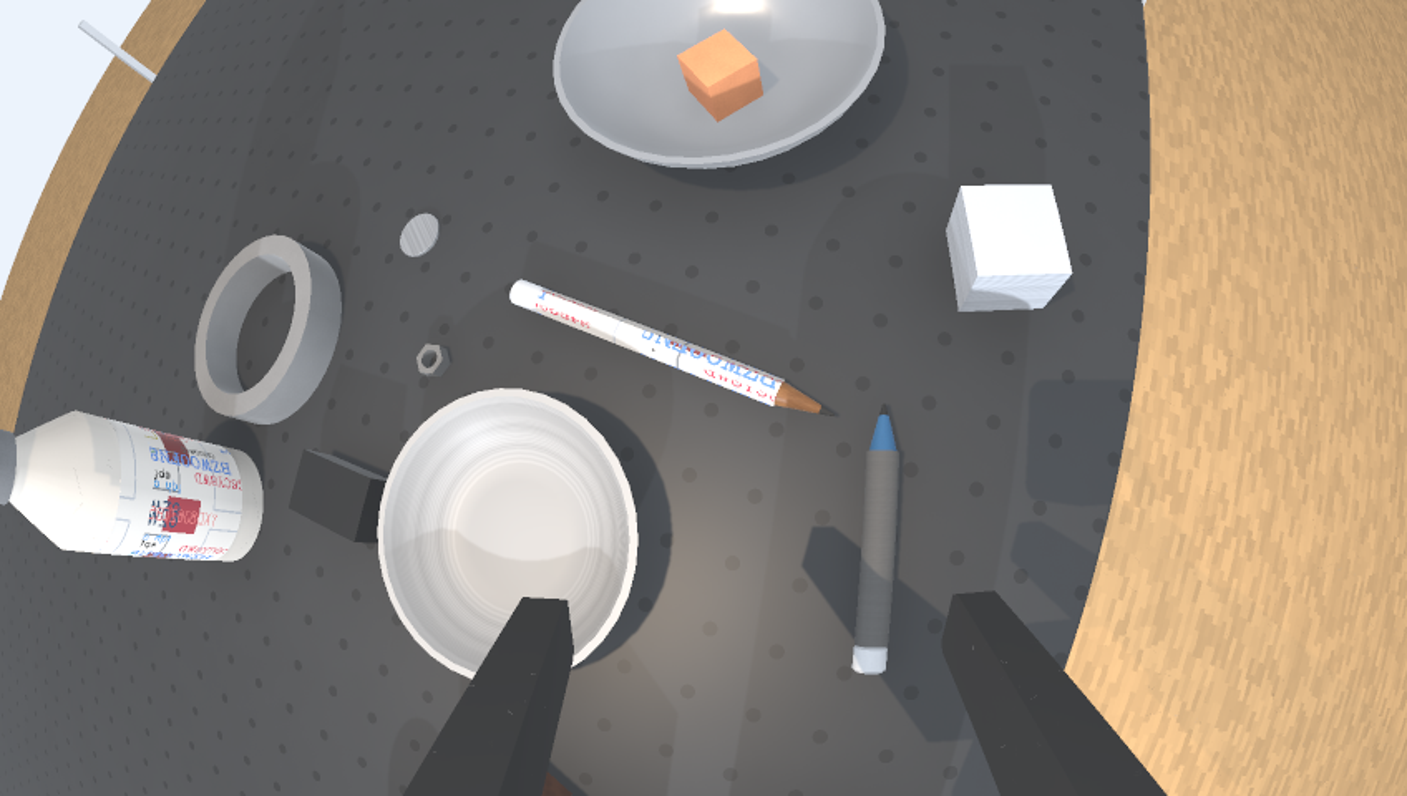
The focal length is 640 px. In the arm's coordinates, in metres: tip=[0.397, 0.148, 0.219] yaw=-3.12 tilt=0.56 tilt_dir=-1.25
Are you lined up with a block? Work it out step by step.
Block: at (1006, 247)
Going straight down, the gripper lands at: (796, 580)
Gap right in the picture ≈ 0.076 m
Gap up in the picture ≈ 0.109 m
Picture right, in the arm's axes = (cos(yaw), sin(yaw)) = (cos(-3.12), sin(-3.12)) = (-1.000, -0.022)
Picture up, in the arm's axes = (-sin(yaw), cos(yaw)) = (0.022, -1.000)
Move = gap right * picture right + gap up * picture up = 0.076 * (-1.000, -0.022) + 0.109 * (0.022, -1.000) = (-0.074, -0.111) m
Goal = tip + move = (0.397, 0.148) + (-0.074, -0.111) = (0.323, 0.037) m
Distance to move = sqrt((-0.074)^2 + (-0.111)^2) = 0.133 m
Lined up (within 0.02 m)? 0.133 >= 0.02, so no
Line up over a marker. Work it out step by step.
Marker: at (876, 551)
Going straight down, the gripper lands at: (796, 580)
Gap right in the picture ≈ 0.027 m
Gap up in the picture ≈ 0.010 m
Picture right, in the arm's axes = (cos(yaw), sin(yaw)) = (cos(-3.12), sin(-3.12)) = (-1.000, -0.022)
Picture up, in the arm's axes = (-sin(yaw), cos(yaw)) = (0.022, -1.000)
Move = gap right * picture right + gap up * picture up = 0.027 * (-1.000, -0.022) + 0.010 * (0.022, -1.000) = (-0.027, -0.011) m
Goal = tip + move = (0.397, 0.148) + (-0.027, -0.011) = (0.370, 0.137) m
Distance to move = sqrt((-0.027)^2 + (-0.011)^2) = 0.029 m
Lined up to begin with (within 0.02 m)? 0.029 >= 0.02, so no
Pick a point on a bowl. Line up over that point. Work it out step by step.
Bowl: at (505, 524)
Going straight down, the gripper lands at: (796, 580)
Gap right in the picture ≈ -0.114 m
Gap up in the picture ≈ 0.018 m
Picture right, in the arm's axes = (cos(yaw), sin(yaw)) = (cos(-3.12), sin(-3.12)) = (-1.000, -0.022)
Picture up, in the arm's axes = (-sin(yaw), cos(yaw)) = (0.022, -1.000)
Move = gap right * picture right + gap up * picture up = -0.114 * (-1.000, -0.022) + 0.018 * (0.022, -1.000) = (0.114, -0.015) m
Goal = tip + move = (0.397, 0.148) + (0.114, -0.015) = (0.511, 0.133) m
Distance to move = sqrt(0.114^2 + (-0.015)^2) = 0.115 m
Lined up to begin with (within 0.02 m)? 0.115 >= 0.02, so no
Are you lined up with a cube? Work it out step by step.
Cube: at (720, 75)
Going straight down, the gripper lands at: (796, 580)
Gap right in the picture ≈ -0.023 m
Gap up in the picture ≈ 0.198 m
Picture right, in the arm's axes = (cos(yaw), sin(yaw)) = (cos(-3.12), sin(-3.12)) = (-1.000, -0.022)
Picture up, in the arm's axes = (-sin(yaw), cos(yaw)) = (0.022, -1.000)
Move = gap right * picture right + gap up * picture up = -0.023 * (-1.000, -0.022) + 0.198 * (0.022, -1.000) = (0.027, -0.197) m
Goal = tip + move = (0.397, 0.148) + (0.027, -0.197) = (0.424, -0.049) m
Distance to move = sqrt(0.027^2 + (-0.197)^2) = 0.199 m
Lined up (within 0.02 m)? 0.199 >= 0.02, so no
